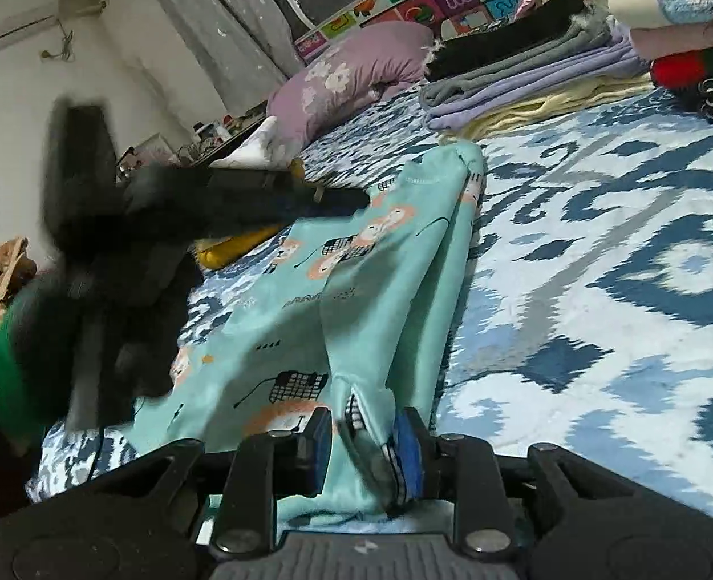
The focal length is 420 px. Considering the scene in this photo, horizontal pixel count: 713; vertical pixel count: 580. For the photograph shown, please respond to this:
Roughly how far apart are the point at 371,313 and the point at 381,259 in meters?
0.06

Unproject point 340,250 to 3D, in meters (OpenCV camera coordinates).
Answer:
(-0.015, -0.036, 0.393)

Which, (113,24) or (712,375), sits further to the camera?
(113,24)

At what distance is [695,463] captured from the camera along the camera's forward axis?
96 mm

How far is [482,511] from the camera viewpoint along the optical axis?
0.202 feet

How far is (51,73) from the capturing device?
1.64 meters

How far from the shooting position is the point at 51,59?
164.0 centimetres

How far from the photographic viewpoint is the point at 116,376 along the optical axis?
7.74 inches

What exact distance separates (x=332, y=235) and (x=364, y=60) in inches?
40.93

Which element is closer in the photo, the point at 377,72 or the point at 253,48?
the point at 377,72

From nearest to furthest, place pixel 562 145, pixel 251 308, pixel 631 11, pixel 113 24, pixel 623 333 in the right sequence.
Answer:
pixel 623 333, pixel 631 11, pixel 562 145, pixel 251 308, pixel 113 24

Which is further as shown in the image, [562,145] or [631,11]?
[562,145]

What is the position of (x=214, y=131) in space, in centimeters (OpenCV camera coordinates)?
(-78.8, -89.0, 216.4)

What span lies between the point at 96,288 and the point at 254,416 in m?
0.12

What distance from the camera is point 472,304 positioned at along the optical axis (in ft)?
0.76

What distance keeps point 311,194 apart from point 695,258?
19.5 centimetres

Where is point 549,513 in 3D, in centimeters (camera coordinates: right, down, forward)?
(3.5, 3.9, 6.3)

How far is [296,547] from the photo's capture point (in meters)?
0.05

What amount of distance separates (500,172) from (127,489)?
369 mm

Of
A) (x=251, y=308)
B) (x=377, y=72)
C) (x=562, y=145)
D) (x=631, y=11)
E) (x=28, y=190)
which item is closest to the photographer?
(x=631, y=11)

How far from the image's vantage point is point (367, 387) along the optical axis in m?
0.18

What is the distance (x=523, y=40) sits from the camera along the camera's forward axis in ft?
1.27

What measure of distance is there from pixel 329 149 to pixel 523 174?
0.80 meters
